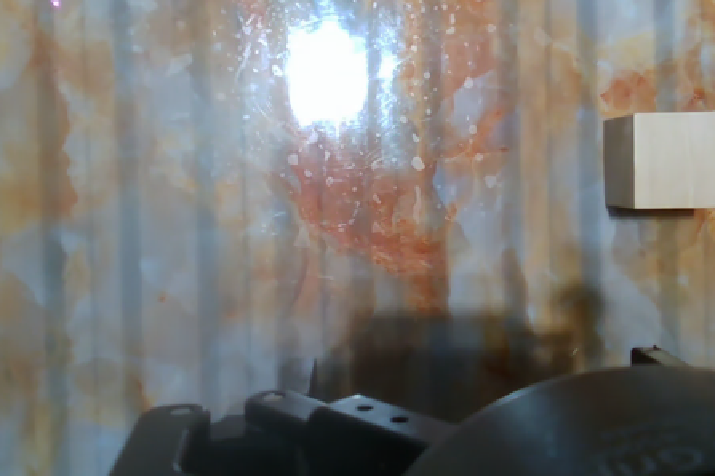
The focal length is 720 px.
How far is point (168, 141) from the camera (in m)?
0.43
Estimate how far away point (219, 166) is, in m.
0.43
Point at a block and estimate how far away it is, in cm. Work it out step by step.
Pixel: (664, 147)
Edge pixels: (665, 114), (665, 208)
Size in the image = 208 - 114 = 94 px
Actual size ≈ 4.9 cm
Distance = focal length × actual size / size in the image = 720 × 4.9 / 94 = 37.5 cm
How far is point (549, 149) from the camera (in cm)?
42.7
